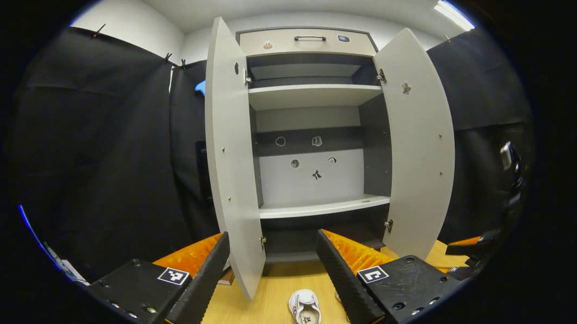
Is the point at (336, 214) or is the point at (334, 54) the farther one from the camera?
the point at (336, 214)
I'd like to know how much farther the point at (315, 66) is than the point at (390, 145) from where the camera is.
80 mm
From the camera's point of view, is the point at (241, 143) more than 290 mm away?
yes
